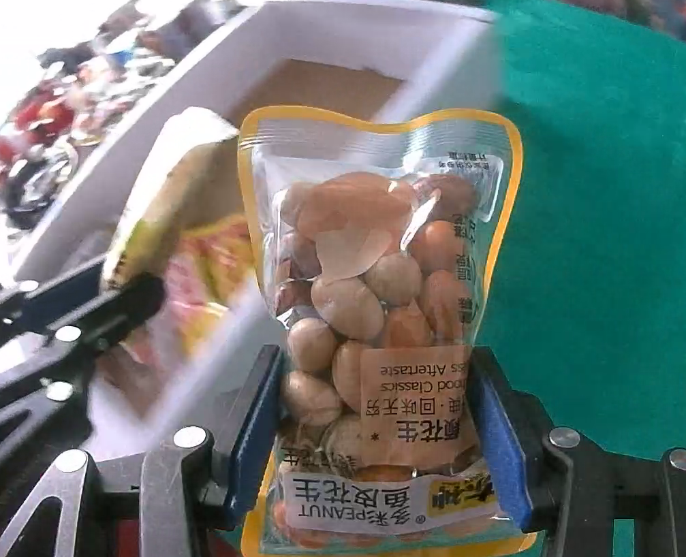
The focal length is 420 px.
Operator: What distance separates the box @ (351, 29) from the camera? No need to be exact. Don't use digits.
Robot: Forty-one centimetres.
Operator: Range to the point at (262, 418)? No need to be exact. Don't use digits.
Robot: Nine centimetres.
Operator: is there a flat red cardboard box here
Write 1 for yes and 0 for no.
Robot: 0
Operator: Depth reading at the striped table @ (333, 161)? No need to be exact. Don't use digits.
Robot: Not found.
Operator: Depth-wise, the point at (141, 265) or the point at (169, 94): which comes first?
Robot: The point at (141, 265).
